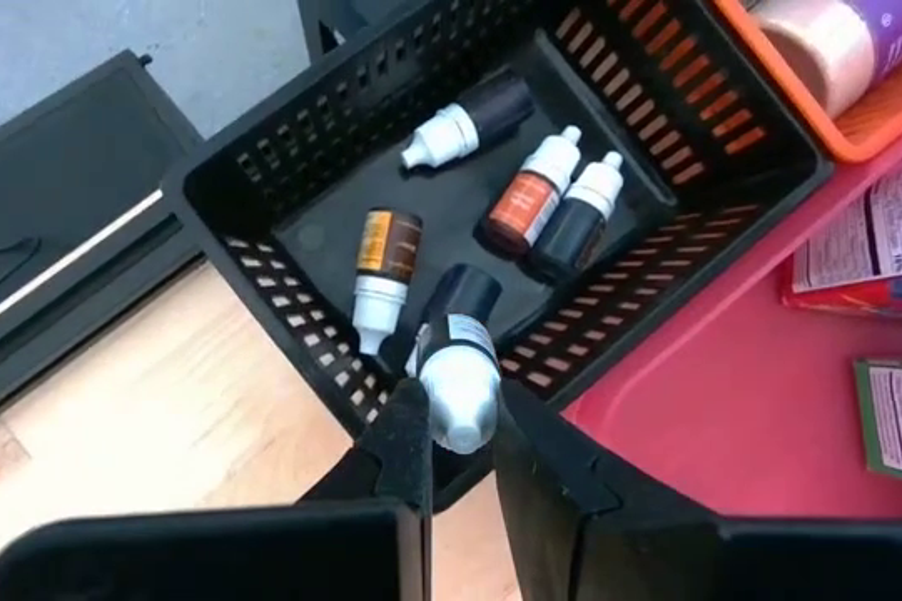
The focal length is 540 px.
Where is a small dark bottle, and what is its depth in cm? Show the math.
Position in the image: (560, 257)
Edge pixels: (546, 279), (619, 154)
Size in pixels = sqrt((619 - 546)^2 + (279 - 154)^2) = 145 px
Physical size: about 5.0 cm
Depth = focal length * physical size / size in pixels = 540 * 5.0 / 145 = 18.6 cm
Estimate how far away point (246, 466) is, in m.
0.186
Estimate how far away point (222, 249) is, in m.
0.137
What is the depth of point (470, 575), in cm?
19.0
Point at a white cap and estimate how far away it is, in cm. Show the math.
Position in the image: (600, 182)
Edge pixels: (584, 171), (621, 190)
Size in pixels = sqrt((621 - 584)^2 + (190 - 171)^2) = 42 px
Physical size: about 1.5 cm
Depth = focal length * physical size / size in pixels = 540 * 1.5 / 42 = 19.3 cm
